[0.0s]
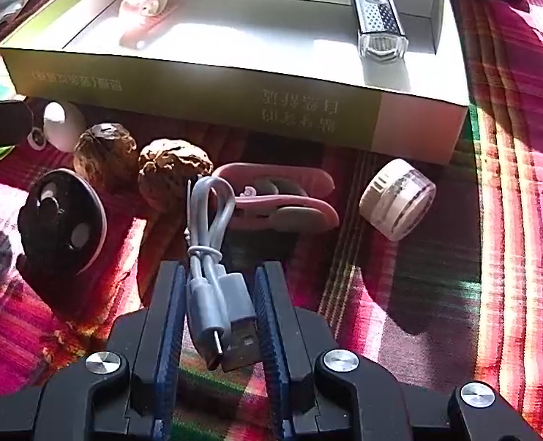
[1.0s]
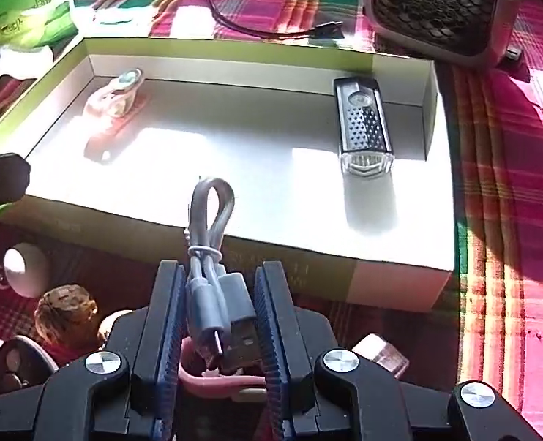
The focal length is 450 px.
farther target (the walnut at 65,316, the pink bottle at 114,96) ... The pink bottle.
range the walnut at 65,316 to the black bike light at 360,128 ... 7 in.
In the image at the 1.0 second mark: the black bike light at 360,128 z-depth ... 9 in.
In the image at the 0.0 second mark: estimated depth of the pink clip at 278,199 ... 7 in.
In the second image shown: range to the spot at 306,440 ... 3 in.
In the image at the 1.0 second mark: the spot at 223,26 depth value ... 14 in.
